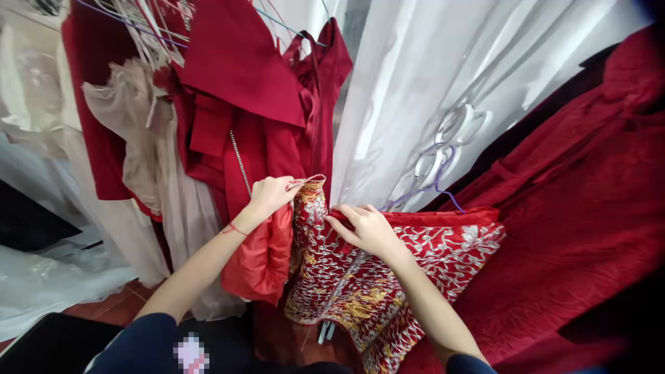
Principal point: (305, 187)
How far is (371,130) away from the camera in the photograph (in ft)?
2.00

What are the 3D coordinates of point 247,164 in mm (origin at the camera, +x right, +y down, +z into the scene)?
(-156, -83, 443)

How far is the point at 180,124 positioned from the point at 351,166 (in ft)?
1.83

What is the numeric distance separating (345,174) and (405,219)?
433 mm

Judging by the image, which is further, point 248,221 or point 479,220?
point 479,220

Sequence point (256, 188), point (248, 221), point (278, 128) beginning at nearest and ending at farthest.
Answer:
point (248, 221), point (256, 188), point (278, 128)

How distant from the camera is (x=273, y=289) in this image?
41.8 cm

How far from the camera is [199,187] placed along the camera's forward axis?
1.594ft

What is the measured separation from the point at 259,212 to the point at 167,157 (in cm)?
37.7

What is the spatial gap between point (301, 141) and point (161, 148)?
0.38 meters

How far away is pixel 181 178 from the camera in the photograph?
0.47 metres

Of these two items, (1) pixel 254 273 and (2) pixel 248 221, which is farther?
(1) pixel 254 273

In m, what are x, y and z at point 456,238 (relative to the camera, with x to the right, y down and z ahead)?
(0.313, 0.139, 0.340)

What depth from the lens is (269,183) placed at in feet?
0.97

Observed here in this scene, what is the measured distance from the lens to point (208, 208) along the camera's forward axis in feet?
1.68

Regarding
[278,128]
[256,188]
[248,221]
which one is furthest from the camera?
[278,128]

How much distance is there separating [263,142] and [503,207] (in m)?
0.56

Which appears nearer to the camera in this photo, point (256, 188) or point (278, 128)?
point (256, 188)

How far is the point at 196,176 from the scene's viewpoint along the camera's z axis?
0.47m

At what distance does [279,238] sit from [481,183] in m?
0.55

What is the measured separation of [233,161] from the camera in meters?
0.41

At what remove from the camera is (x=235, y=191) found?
0.47m

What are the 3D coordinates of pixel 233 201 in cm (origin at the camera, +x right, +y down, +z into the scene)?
(-21.4, 5.5, 48.8)
